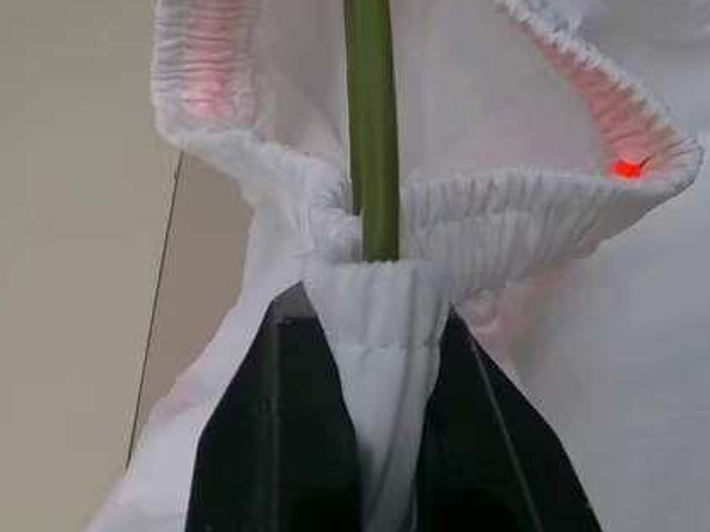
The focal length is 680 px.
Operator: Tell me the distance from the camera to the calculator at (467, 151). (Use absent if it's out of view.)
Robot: absent
Operator: Locate the bunched waistband and estimate the distance from the camera (centimeters). (Use absent if it's out of view.)
Robot: (250, 23), 12.0 centimeters
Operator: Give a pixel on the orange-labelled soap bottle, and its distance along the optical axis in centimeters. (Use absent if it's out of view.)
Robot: absent
